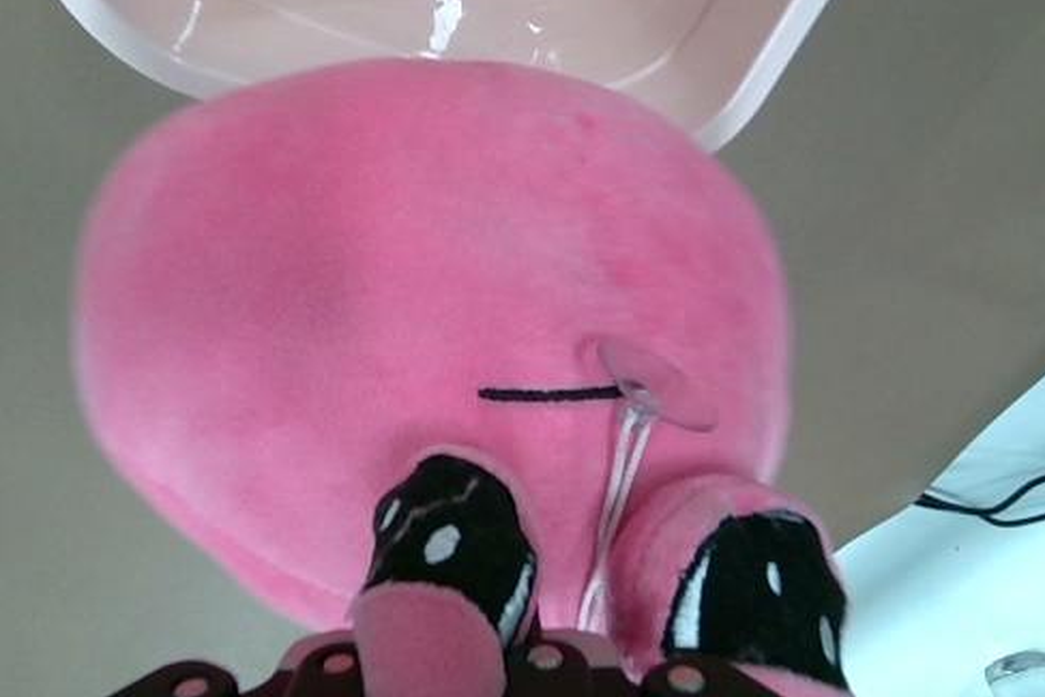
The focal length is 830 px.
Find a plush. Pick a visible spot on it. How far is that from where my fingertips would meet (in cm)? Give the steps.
Where the fingertips would meet: pixel (462, 593), depth ≈ 16.4 cm
Plush: pixel (434, 329), depth ≈ 19.2 cm
Forward = object depth - fingertip depth = 19.2 - 16.4 = 2.8 cm
Right of the fingertips ≈ -0.8 cm
Down from the fingertips ≈ -5.1 cm
Distance = √(forward² + right² + down²) = √(2.8² + (-0.8)² + (-5.1)²) = 5.9 cm
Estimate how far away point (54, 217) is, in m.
0.470
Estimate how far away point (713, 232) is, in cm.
20.8
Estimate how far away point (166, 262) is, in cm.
20.3
